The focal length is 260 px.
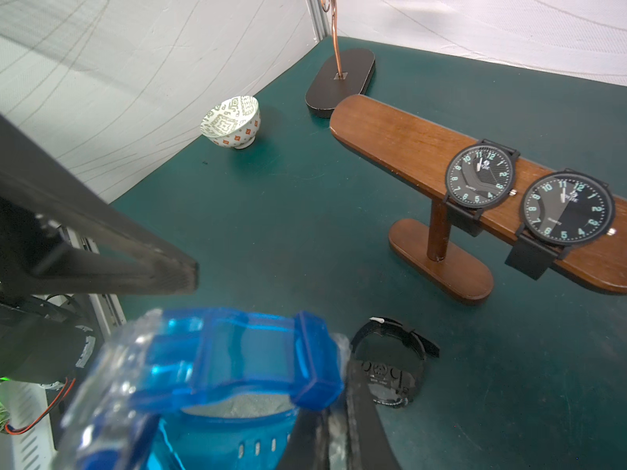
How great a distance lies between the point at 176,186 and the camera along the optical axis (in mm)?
541

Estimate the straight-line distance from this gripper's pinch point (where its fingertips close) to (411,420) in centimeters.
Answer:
19.6

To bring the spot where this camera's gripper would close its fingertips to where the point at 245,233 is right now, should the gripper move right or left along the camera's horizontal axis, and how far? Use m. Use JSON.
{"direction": "left", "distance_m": 0.111}

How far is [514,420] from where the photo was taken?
215 mm

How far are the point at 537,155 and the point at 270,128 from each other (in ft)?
1.545

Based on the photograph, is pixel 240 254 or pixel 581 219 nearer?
pixel 581 219

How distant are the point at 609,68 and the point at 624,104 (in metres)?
0.065

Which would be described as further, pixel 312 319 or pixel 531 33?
pixel 531 33

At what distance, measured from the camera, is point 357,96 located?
0.808ft

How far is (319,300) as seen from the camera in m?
0.325

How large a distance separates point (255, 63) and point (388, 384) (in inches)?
27.37

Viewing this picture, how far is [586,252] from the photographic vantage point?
0.429ft

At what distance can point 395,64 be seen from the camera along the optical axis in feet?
1.860

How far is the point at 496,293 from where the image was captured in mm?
269

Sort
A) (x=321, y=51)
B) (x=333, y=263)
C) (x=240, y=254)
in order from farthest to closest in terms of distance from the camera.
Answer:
(x=321, y=51) → (x=240, y=254) → (x=333, y=263)

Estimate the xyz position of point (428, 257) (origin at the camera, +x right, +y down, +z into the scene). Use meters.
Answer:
(0.134, 0.024, 0.295)

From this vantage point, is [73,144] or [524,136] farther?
[73,144]

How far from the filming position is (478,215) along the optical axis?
0.160m

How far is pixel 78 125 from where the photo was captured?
51.3 cm

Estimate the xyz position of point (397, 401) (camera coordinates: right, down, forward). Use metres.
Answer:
(0.080, 0.146, 0.246)

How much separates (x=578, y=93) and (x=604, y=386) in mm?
410

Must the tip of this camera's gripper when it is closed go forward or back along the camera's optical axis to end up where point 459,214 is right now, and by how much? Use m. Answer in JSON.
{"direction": "forward", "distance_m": 0.074}

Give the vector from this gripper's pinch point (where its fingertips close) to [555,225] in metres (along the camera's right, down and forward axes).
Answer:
(0.125, -0.053, 0.039)

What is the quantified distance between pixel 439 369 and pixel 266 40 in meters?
0.725

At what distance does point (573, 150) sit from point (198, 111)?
2.313 feet

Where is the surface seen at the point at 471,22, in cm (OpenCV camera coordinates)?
(29.7, -37.2, 46.5)

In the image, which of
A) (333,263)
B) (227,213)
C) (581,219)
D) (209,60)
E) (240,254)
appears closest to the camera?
(581,219)
